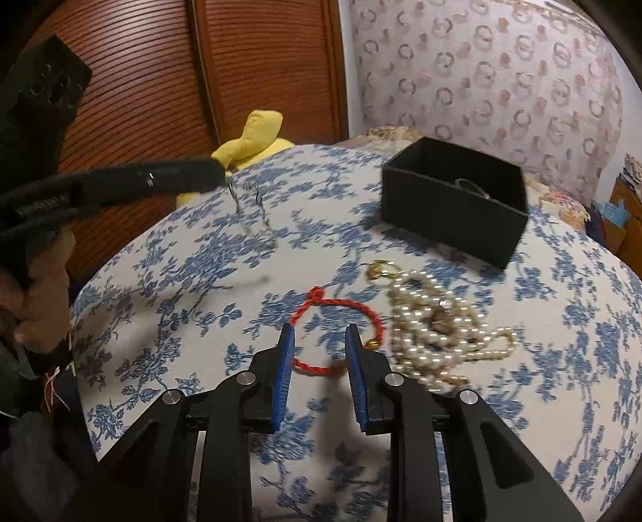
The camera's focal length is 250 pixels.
What's the distance to the spot at column 411, row 190 from the camera position?
a) 100 millimetres
b) 184 millimetres
-> b
I want to know how far the black box located at column 454, row 201 is from the spot at column 411, row 190.
a) 36 millimetres
b) 19 millimetres
-> a
Need depth of the black box located at column 454, row 201 from the camera.
a) 165 millimetres
b) 88 millimetres
-> a
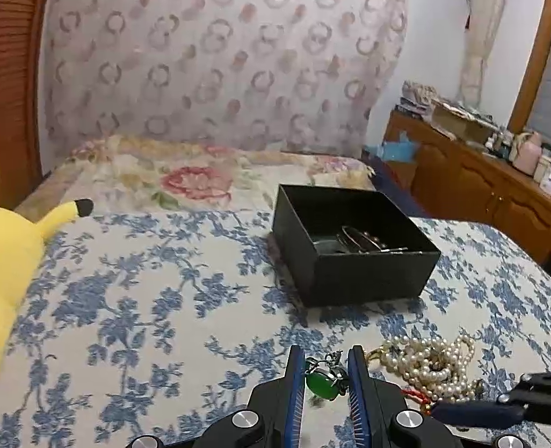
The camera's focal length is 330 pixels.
What's the distance to the floral bedspread located at column 156, row 317 from the camera position?
a) 243 millimetres
b) 49 millimetres
c) 143 millimetres
d) 84 millimetres
-> a
I want to know how far the floral bedspread located at column 156, row 317 is from the green pendant located at column 323, row 384.
a) 88 millimetres
b) 171 millimetres
-> b
Need depth of the green pendant located at column 323, row 384 from the camera.
a) 45 millimetres
b) 72 millimetres
c) 115 millimetres
-> c
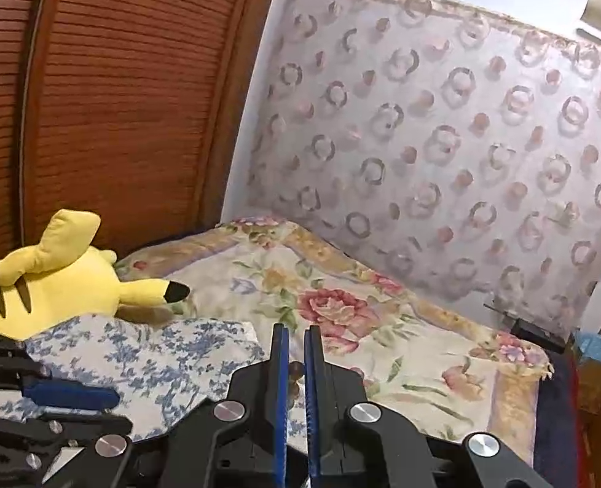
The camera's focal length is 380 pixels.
What's the distance to the spot at column 93, row 450 from the camera position?
a) 17 millimetres
b) 26 millimetres
c) 60 millimetres
d) 39 millimetres
-> c
I want to know how far the spot at column 121, row 107 is from the spot at column 269, row 246.
a) 486 millimetres
b) 715 millimetres
-> b
Need depth of the spot at column 199, row 82 from the camera.
a) 1154 millimetres
b) 2433 millimetres
c) 5130 millimetres
d) 547 millimetres
-> a
